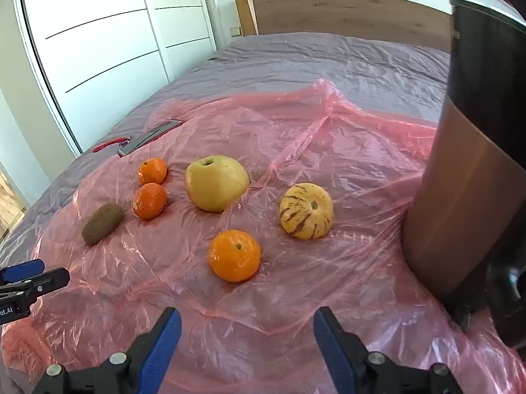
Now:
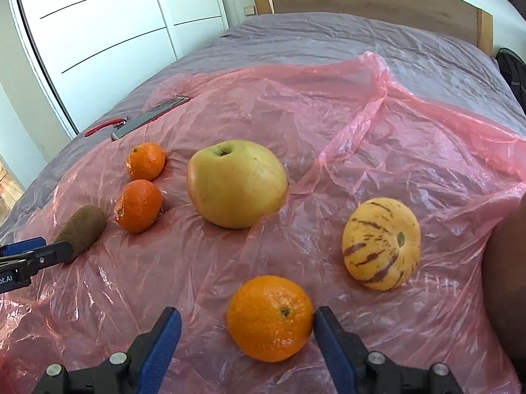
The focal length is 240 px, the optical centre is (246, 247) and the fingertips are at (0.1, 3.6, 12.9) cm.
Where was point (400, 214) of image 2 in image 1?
[312, 190]
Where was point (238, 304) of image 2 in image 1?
[214, 244]
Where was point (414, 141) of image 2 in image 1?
[346, 146]
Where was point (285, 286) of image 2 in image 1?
[240, 233]
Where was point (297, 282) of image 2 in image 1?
[250, 234]
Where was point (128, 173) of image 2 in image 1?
[140, 180]
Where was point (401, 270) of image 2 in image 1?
[314, 223]
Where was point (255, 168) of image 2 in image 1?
[226, 172]
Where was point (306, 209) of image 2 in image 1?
[259, 195]
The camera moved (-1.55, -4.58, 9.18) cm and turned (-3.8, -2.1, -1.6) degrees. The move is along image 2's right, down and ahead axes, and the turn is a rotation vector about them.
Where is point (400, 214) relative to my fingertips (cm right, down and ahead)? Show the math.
Same point in image 1: (312, 190)
Lens distortion: too large to triangulate
Depth ~ 11.5 cm
Right of the camera ~ 8.7 cm
Down from the camera ~ -1.9 cm
Offset = (right, down, depth) - fingertips = (8.7, -1.9, 11.5) - (0.1, 3.6, 12.9) = (8.6, -5.5, -1.4) cm
Would the fingertips close on that exact spot? no
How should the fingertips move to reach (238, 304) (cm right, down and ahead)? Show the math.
Same point in image 1: (214, 244)
Lens distortion: small
Without the rotation = (214, 244) rotated by (3.8, 2.1, 1.6) degrees = (223, 227)
Disparity in y = 227 - 304 = -77 px
Pixels from centre = 227 - 247 = -20 px
Depth = (focal length * move down - pixels from centre * move ahead) / disparity = (240 * (-4.58) - (-20) * 9.18) / (-77) = (-1099.2 - (-183.6)) / (-77) = -915.6 / (-77) = 11.9 cm
Right of the camera = (x - centre x) * depth / focal length = (238 - 246) * 11.9 / 240 = -0.4 cm
Down from the camera = (y - centre y) * depth / focal length = (304 - 247) * 11.9 / 240 = 2.8 cm
Offset = (right, down, depth) - fingertips = (-0.4, 2.8, 11.9) - (0.1, 3.6, 12.9) = (-0.5, -0.8, -1.0) cm
Would the fingertips close on that exact spot? maybe
